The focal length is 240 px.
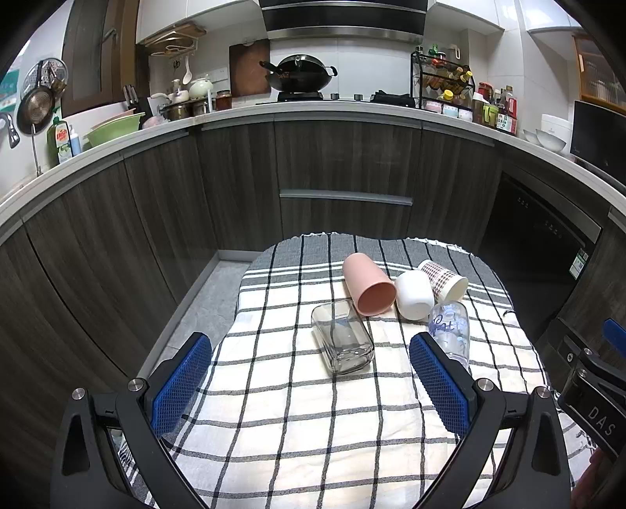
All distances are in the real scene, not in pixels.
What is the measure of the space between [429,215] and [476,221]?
266 mm

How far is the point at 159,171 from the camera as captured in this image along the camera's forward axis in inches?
28.58

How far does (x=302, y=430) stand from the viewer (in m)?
0.247

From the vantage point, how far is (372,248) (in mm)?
564

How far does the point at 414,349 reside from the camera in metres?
0.104

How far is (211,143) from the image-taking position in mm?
918

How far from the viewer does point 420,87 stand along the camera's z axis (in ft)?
2.999

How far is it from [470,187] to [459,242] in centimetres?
29.1

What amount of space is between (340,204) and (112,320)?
99.9cm

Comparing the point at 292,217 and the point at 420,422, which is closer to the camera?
the point at 420,422

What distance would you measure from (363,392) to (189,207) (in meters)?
1.015

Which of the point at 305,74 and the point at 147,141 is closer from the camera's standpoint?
the point at 147,141

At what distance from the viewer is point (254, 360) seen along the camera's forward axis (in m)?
0.332

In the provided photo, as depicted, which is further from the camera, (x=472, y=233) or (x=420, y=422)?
(x=472, y=233)

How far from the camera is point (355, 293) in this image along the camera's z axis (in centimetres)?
38.2

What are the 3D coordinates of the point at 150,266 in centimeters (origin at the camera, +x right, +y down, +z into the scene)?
(-59.4, 0.3, 74.8)

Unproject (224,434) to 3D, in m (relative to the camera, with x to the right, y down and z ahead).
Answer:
(-0.109, 0.211, 0.233)
